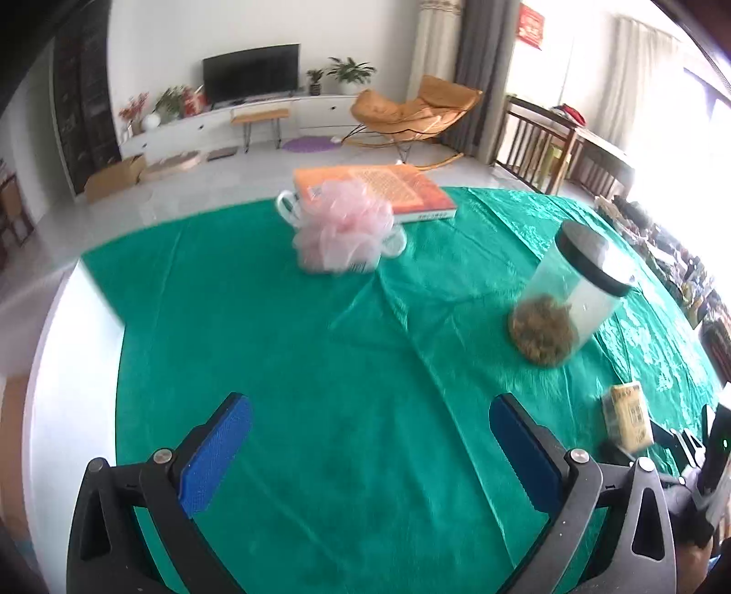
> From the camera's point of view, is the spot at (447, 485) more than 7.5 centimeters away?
Yes
